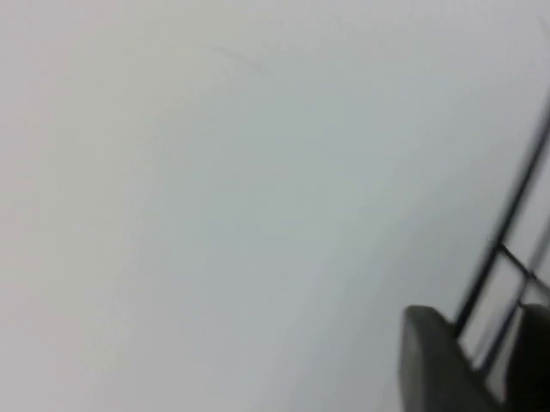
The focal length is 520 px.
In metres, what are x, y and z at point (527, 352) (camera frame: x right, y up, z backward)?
(0.051, -0.028, -0.104)

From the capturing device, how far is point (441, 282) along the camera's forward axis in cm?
39.0

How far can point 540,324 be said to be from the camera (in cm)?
10.0

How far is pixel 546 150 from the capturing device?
44.2 cm

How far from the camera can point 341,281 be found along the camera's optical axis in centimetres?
34.5

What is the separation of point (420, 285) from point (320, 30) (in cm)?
19.4

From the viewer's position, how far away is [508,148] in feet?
1.360

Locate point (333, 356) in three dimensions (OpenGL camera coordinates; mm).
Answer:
(41, -96, -348)

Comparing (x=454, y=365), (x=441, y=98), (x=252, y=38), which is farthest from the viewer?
(x=441, y=98)

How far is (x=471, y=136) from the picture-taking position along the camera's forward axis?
0.395m

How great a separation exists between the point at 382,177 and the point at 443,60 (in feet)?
0.310

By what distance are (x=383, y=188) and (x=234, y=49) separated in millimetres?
140

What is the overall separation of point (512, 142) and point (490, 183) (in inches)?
1.57

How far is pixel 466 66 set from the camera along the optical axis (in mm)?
380

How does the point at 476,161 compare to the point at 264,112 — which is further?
the point at 476,161

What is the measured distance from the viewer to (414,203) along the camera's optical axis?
1.226ft

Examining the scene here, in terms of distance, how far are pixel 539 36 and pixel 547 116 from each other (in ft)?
0.214

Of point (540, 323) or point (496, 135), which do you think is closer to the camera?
point (540, 323)

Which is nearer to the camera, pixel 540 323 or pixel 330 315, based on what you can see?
pixel 540 323

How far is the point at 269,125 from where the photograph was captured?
304 millimetres

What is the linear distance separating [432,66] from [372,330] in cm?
18.8

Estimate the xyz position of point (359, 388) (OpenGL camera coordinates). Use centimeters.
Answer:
(6.1, -12.2, -36.1)

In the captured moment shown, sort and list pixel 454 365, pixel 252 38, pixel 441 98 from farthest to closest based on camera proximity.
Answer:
pixel 441 98 > pixel 252 38 > pixel 454 365
